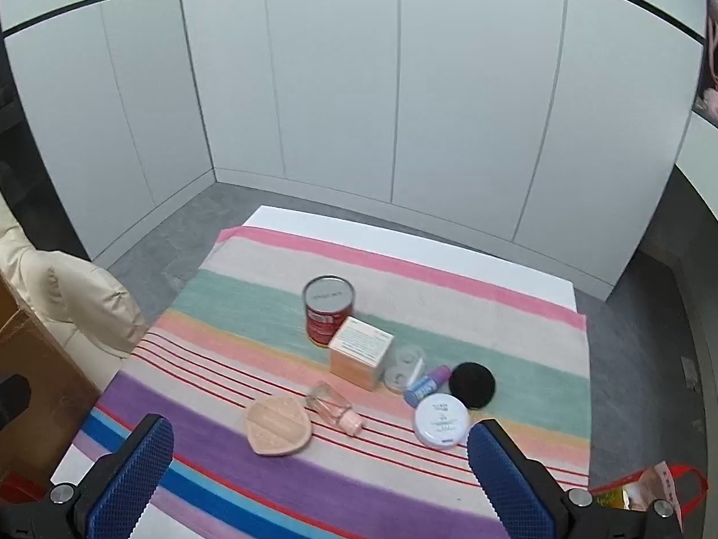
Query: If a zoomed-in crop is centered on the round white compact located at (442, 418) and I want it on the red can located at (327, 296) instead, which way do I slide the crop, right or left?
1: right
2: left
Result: 2
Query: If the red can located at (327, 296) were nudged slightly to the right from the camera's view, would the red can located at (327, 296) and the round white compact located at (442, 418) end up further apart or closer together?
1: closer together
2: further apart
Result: 1
